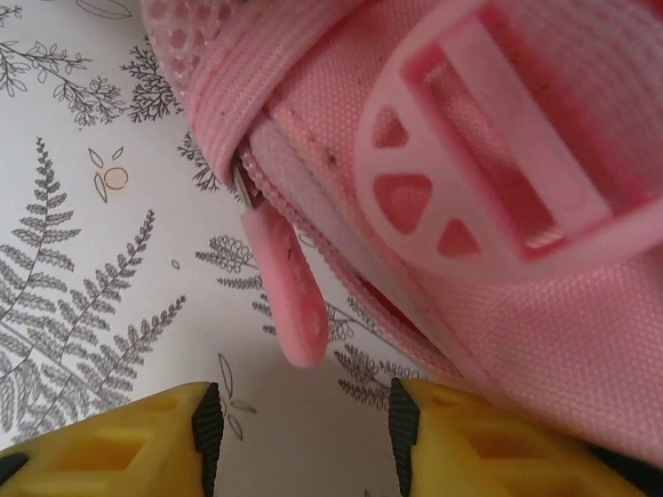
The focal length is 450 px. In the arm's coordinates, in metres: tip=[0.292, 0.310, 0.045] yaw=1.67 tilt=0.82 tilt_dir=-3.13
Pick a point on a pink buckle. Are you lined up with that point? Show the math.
Pink buckle: at (463, 214)
Going straight down, the gripper lands at: (295, 402)
Offset right in the picture ≈ 0.014 m
Offset up in the picture ≈ 0.021 m
Picture right, in the arm's axes = (cos(yaw), sin(yaw)) = (cos(1.67), sin(1.67)) = (-0.099, 0.995)
Picture up, in the arm's axes = (-sin(yaw), cos(yaw)) = (-0.995, -0.099)
Move = offset right × picture right + offset up × picture up = 0.014 × (-0.099, 0.995) + 0.021 × (-0.995, -0.099) = (-0.022, 0.012) m
Goal = tip + move = (0.292, 0.310) + (-0.022, 0.012) = (0.270, 0.322) m
Distance to move = √((-0.022)² + 0.012²) = 0.025 m
Lined up (within 0.02 m)? 0.025 ≥ 0.02, so no
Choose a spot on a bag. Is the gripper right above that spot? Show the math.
Bag: at (448, 118)
Going straight down, the gripper lands at: (295, 402)
Offset right in the picture ≈ 0.012 m
Offset up in the picture ≈ 0.031 m
Picture right, in the arm's axes = (cos(yaw), sin(yaw)) = (cos(1.67), sin(1.67)) = (-0.099, 0.995)
Picture up, in the arm's axes = (-sin(yaw), cos(yaw)) = (-0.995, -0.099)
Move = offset right × picture right + offset up × picture up = 0.012 × (-0.099, 0.995) + 0.031 × (-0.995, -0.099) = (-0.032, 0.009) m
Goal = tip + move = (0.292, 0.310) + (-0.032, 0.009) = (0.260, 0.319) m
Distance to move = √((-0.032)² + 0.009²) = 0.033 m
Lined up (within 0.02 m)? 0.033 ≥ 0.02, so no
